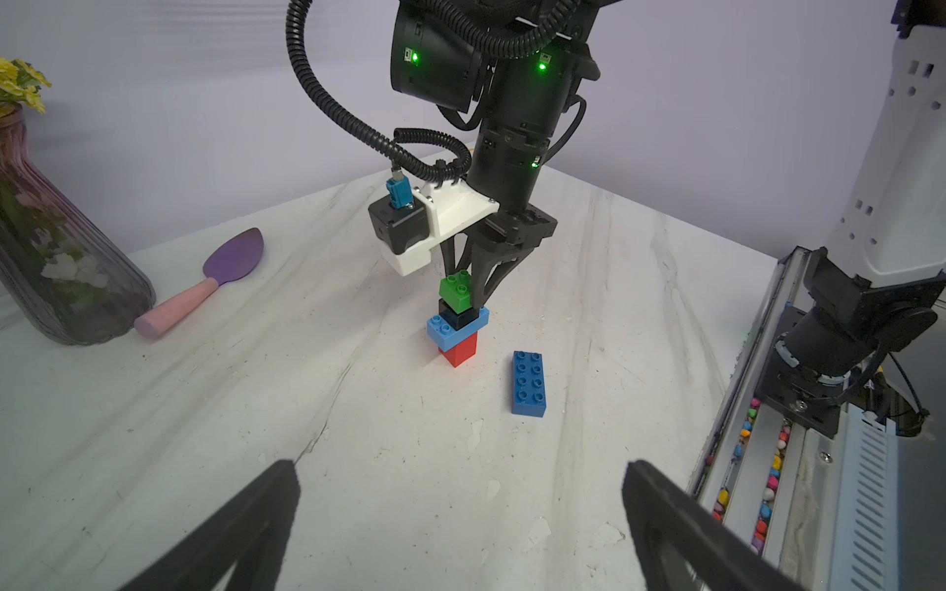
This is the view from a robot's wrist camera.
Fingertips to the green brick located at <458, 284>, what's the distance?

The separation between the fingertips and the green brick located at <458, 284> measures 23.6cm.

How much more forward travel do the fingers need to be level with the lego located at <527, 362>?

The gripper's remaining advance to be level with the lego located at <527, 362> is 24.0cm.

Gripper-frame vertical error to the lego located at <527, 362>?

The up/down move of the end effector in its own frame that lines it up with the lego located at <527, 362> is 14.9cm down.

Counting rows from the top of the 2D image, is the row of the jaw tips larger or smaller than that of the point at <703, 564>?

The row number is smaller for the jaw tips.

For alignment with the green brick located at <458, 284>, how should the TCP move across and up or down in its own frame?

To line the gripper up with the green brick located at <458, 284> in its own frame, it should move 0.9cm to the left and 5.2cm down.

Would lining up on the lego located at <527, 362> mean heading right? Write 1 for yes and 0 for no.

1

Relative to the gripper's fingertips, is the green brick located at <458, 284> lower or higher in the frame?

The green brick located at <458, 284> is higher in the frame.

